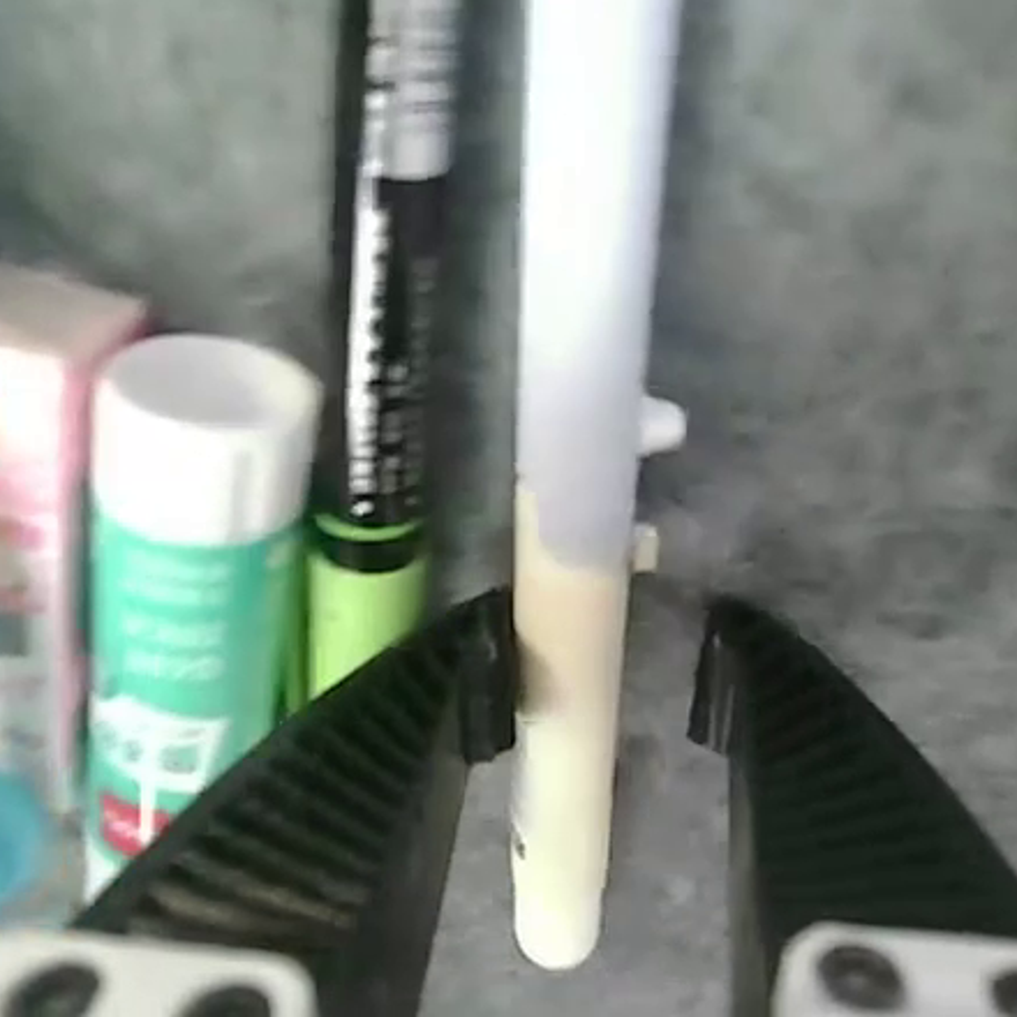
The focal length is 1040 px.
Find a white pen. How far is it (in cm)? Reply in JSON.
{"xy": [588, 255], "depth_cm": 8.8}
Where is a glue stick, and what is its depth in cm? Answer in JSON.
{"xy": [195, 578], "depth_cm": 9.9}
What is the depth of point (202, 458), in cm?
9.3
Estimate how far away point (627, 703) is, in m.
0.127
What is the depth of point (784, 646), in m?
0.112
